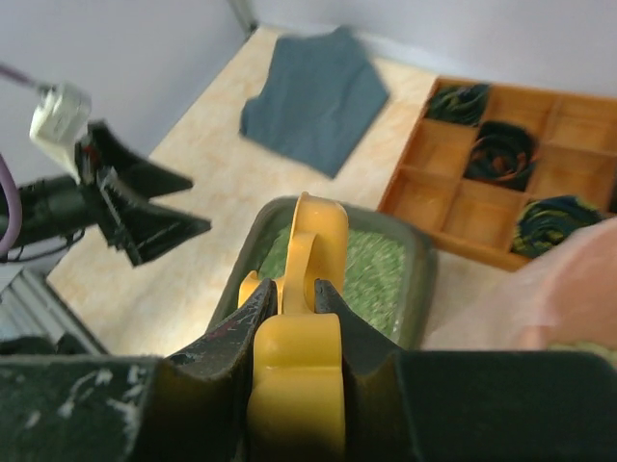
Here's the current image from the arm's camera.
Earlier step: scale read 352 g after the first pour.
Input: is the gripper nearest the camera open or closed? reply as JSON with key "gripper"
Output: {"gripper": "closed"}
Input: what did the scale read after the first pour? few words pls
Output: 352 g
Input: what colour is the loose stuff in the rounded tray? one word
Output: Green
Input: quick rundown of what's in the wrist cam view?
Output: A yellow scoop sits in front of the camera, over a rounded tray of small loose bits on a light tabletop. Behind it are a folded cloth and a wooden divided box with dark bundles in some slots. Another black gripper comes in from the left, and there's a blurry pale pinkish object on the right.
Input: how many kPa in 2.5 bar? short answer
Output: 250 kPa
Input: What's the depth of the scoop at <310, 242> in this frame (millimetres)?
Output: 177 mm
